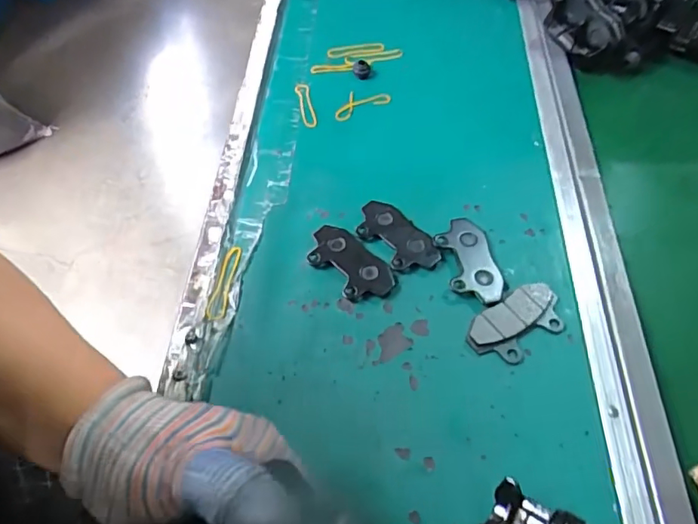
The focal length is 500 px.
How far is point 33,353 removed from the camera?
0.257 meters

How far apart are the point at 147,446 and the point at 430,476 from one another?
16.6cm

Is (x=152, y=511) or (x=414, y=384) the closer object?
(x=152, y=511)

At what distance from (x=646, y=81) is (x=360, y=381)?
1.424 feet

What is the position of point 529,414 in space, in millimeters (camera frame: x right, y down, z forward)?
(114, 97, 319)

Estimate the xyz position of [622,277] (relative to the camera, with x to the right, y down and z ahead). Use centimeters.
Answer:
(19.8, 1.1, 36.6)

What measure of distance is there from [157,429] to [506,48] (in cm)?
53.6

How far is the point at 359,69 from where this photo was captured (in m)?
0.505

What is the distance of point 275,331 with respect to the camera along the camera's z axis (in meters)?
0.348

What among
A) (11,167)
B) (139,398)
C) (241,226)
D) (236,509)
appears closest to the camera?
(236,509)

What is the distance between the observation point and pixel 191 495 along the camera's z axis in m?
0.192

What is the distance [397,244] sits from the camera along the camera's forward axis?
15.12 inches

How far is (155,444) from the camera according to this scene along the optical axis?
0.693ft

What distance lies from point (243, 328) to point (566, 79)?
0.408 metres

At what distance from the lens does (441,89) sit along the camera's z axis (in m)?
0.563

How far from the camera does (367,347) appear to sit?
1.127 ft

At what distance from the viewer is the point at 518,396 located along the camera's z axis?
0.325 m

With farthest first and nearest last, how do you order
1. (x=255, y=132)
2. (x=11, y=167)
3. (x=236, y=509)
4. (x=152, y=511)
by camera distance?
1. (x=11, y=167)
2. (x=255, y=132)
3. (x=152, y=511)
4. (x=236, y=509)

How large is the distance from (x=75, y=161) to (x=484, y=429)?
1.565m

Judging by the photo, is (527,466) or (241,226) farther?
(241,226)

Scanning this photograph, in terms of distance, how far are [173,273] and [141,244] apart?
0.423 ft

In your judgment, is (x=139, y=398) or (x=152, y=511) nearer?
(x=152, y=511)

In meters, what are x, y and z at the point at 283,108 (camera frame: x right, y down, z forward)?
(-0.062, -0.145, 0.476)
